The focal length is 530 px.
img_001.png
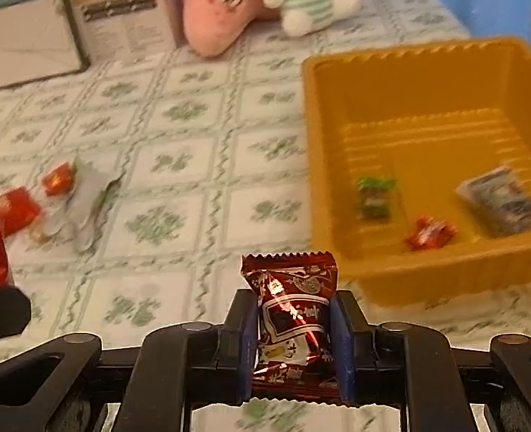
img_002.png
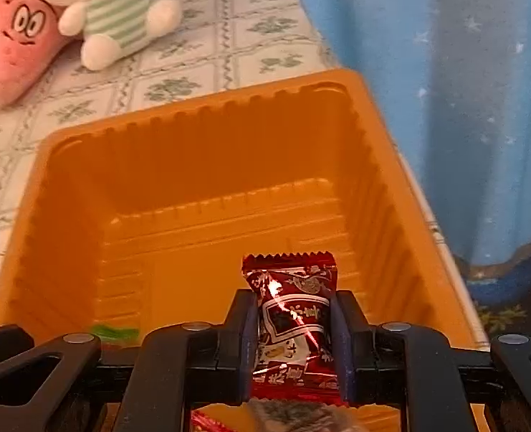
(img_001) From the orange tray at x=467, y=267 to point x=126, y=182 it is 31.4 centimetres.
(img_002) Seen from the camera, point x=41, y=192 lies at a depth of 30.1 centimetres.
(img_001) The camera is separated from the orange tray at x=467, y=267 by 28.8 centimetres.
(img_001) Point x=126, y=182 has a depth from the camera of 48.1 centimetres.
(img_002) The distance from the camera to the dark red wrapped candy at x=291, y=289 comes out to 14.1 centimetres.
